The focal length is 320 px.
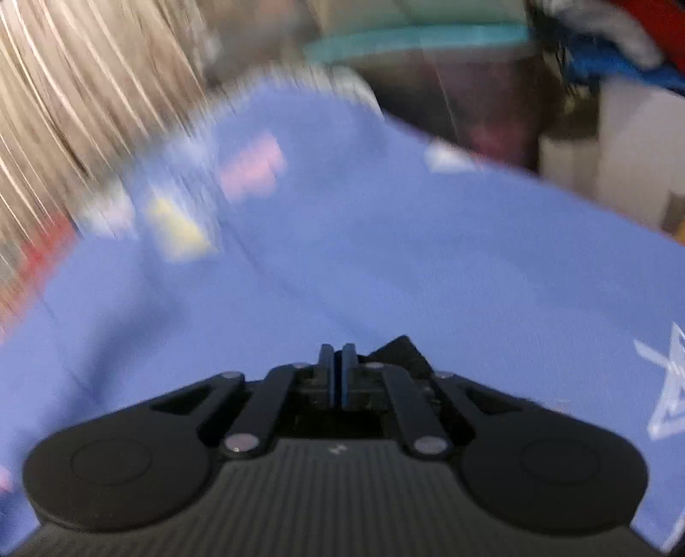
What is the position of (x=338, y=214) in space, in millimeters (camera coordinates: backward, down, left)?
(-284, -54, -3)

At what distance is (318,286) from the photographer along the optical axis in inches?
9.39

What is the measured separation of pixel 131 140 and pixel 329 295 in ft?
3.602

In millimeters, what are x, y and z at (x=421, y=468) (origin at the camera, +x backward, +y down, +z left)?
(-48, 35, -15)

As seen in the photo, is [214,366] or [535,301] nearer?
[535,301]

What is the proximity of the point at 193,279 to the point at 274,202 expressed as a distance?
0.117 metres

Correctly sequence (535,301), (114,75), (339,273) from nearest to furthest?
(535,301), (339,273), (114,75)

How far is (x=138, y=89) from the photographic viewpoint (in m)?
0.810

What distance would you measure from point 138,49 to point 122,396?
110.0cm

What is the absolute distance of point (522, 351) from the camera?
14.7 centimetres

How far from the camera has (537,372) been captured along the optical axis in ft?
0.444

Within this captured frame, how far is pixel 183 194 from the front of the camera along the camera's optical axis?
0.363m

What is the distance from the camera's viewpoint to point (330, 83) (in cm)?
39.8

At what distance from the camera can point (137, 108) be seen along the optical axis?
2.780 feet

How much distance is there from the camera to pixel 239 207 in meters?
0.342

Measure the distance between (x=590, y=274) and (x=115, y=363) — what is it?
426 millimetres

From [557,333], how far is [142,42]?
1259 millimetres

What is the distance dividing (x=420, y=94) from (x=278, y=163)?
19.5cm

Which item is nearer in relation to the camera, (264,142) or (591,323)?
(591,323)

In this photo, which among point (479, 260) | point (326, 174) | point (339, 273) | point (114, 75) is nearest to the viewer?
point (479, 260)

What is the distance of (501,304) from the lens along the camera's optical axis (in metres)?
0.172

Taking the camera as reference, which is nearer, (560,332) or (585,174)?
(560,332)

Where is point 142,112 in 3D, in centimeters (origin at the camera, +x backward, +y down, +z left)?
(-86.7, -56.9, 67.7)
